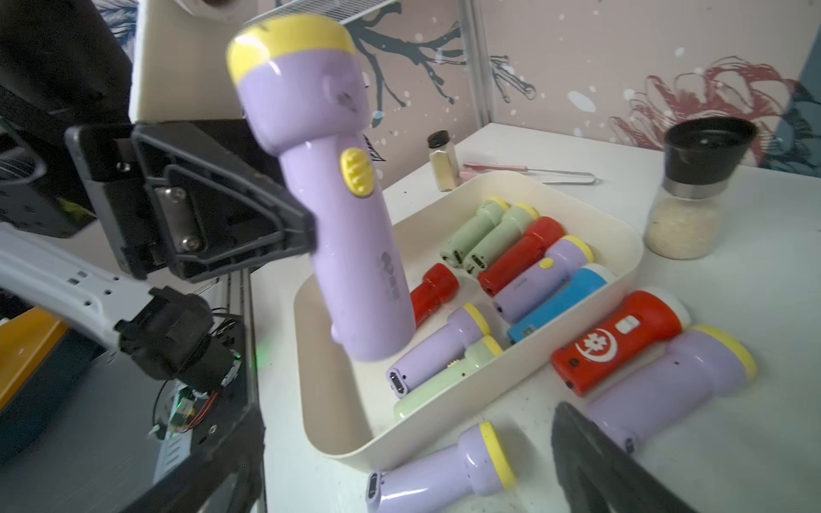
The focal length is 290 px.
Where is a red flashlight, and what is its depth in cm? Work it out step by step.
Position in the image: (651, 317)
Endpoints: (559, 375), (676, 299)
Size in pixels = √((676 − 559)² + (375 − 299)²) = 140 px
Actual size ≈ 11.9 cm
Distance from the camera = focal length × actual size / size in pixels = 290 × 11.9 / 140 = 24.6 cm
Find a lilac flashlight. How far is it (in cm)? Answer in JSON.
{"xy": [295, 70], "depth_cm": 9.1}
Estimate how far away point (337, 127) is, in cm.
9.9
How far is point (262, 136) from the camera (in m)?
0.100
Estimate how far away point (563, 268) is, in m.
0.325
